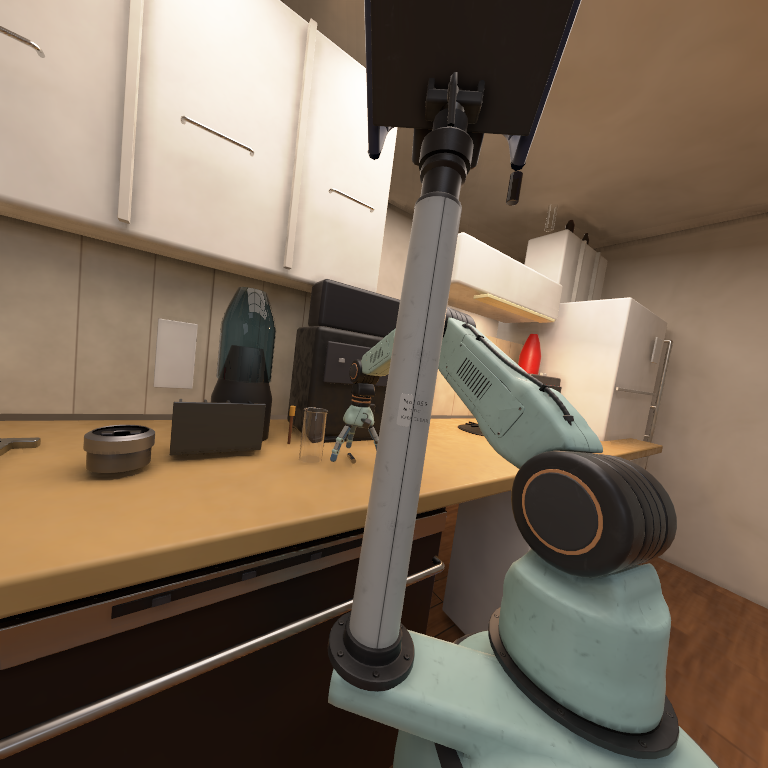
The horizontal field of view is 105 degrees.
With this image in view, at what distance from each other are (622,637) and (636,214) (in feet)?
9.83

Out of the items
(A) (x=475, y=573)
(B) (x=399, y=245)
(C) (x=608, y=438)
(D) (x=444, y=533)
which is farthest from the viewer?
(B) (x=399, y=245)

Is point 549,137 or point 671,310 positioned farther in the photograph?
point 671,310

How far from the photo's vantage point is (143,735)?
0.50 metres

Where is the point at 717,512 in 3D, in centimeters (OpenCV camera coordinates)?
(238.1, 91.8, 208.2)

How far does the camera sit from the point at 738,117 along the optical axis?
1.36 m

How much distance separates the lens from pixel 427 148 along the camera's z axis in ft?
1.02

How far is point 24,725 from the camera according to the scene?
0.41 metres

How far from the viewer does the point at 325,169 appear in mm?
1139

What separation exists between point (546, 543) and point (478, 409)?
18.5 cm

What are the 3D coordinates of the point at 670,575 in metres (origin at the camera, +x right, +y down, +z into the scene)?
(2.064, 1.380, 2.100)

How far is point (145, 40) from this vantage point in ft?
2.68

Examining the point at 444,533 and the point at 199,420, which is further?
the point at 444,533

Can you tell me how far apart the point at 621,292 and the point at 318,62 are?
9.402 feet

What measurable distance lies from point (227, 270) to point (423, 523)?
1.13 m

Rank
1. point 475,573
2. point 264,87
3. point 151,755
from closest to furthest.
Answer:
point 151,755 < point 264,87 < point 475,573

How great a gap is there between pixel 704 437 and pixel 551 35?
2.99 m

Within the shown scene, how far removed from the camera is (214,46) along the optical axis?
903 mm

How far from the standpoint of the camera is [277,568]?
57.3cm

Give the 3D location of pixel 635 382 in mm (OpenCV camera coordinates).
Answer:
(1774, -11, 2057)

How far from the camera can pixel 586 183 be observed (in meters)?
1.94

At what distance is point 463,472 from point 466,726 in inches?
28.76

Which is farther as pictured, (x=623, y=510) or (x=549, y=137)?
(x=549, y=137)
